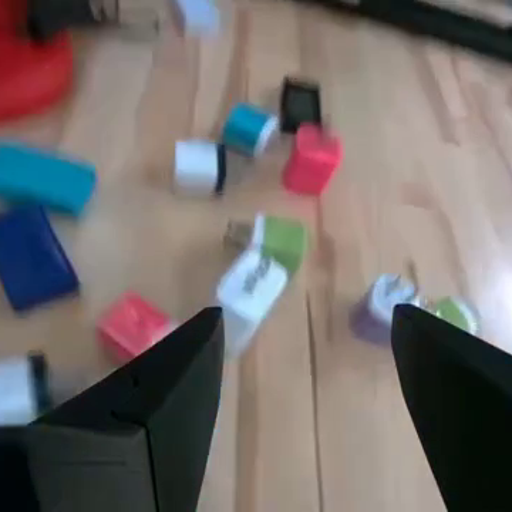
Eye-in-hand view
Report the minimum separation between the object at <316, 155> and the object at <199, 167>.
Roughly 0.050 metres.
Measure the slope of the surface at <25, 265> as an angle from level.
Roughly 1°.
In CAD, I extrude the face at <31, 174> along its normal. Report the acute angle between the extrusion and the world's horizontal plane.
Roughly 89°.
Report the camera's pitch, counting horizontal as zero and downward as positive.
Roughly 52°.
